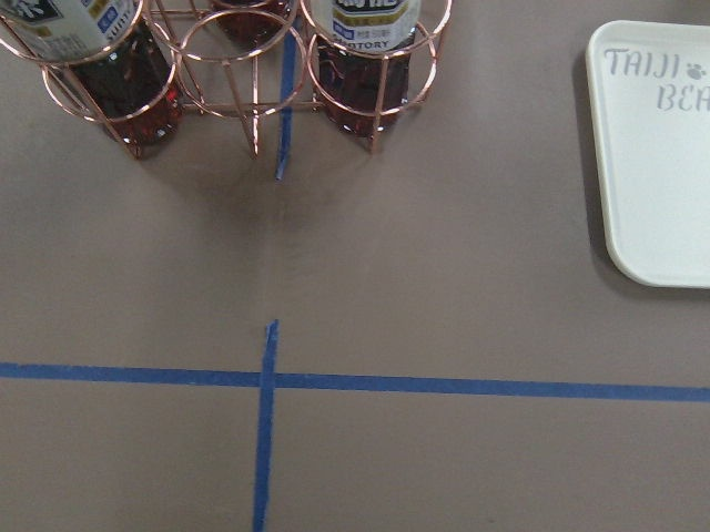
Point (22,356) and point (324,467): distance, in m? No need to be exact. Answer: 0.22 m.
What is the distance between point (300,154) and point (523,188), measured point to point, in m? No need to be exact. Answer: 0.17 m.
what is distance of point (22,356) to the camera
Use m. No need to be exact. Answer: 0.35 m.
Depth estimate for point (324,467), please. Use m. No need to be exact. Answer: 0.33 m.
